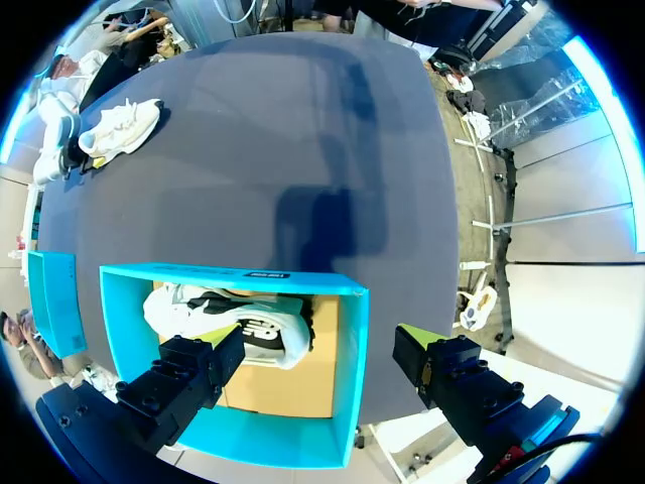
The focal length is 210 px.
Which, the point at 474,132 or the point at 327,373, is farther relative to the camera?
the point at 474,132

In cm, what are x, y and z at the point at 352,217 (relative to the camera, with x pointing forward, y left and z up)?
(34.8, -5.2, 4.8)

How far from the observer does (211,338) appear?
0.08m

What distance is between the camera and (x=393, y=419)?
340 mm

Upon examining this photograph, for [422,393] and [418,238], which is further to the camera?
[418,238]

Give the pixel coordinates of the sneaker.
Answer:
(233, 318)

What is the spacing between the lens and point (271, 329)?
0.28m

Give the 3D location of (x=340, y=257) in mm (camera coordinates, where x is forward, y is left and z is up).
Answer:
(344, -31, -18)

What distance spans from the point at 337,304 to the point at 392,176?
242mm

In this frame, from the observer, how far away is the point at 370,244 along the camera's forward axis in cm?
34.8

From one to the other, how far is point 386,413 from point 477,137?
6.154ft

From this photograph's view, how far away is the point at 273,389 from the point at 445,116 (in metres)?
1.83

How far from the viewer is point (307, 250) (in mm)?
341

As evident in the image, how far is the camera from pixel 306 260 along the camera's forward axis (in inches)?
13.41

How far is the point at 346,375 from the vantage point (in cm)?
24.6

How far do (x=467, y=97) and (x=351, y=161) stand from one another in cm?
175.6

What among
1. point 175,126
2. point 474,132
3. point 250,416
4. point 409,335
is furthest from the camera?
point 474,132

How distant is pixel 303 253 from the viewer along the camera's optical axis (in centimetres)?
34.1
